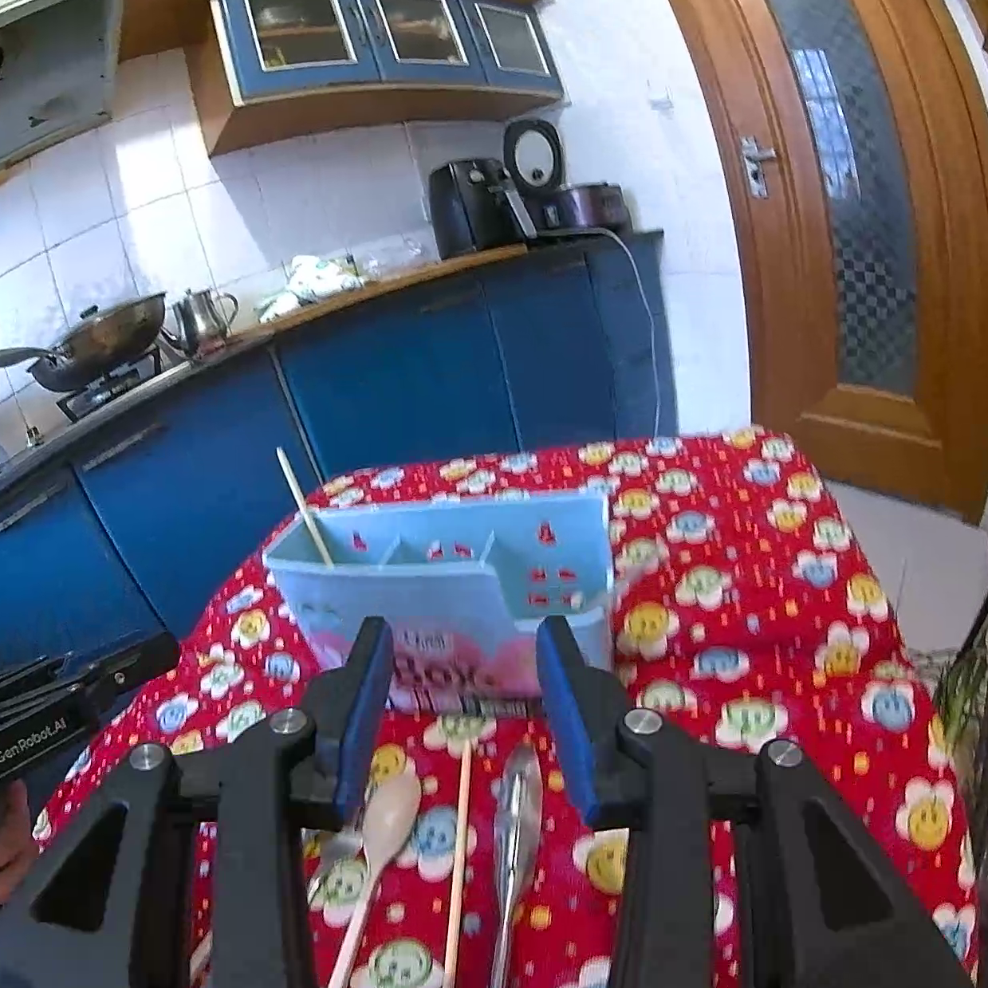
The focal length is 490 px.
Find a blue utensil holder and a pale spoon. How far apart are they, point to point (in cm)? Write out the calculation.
Blue utensil holder: at (437, 591), depth: about 22.8 cm
Pale spoon: at (385, 822), depth: about 20.9 cm
Difference across the image: about 12.3 cm
Depth difference = 22.8 - 20.9 = 1.9 cm
Total distance = sqrt(difference across the image^2 + depth difference^2) = sqrt(12.3^2 + 1.9^2) = 12.4 cm
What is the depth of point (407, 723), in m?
0.28
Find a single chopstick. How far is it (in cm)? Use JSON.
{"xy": [458, 854], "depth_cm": 19.0}
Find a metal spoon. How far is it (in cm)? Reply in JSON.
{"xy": [514, 806], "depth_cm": 20.8}
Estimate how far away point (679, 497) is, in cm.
40.0
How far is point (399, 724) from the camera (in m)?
0.28
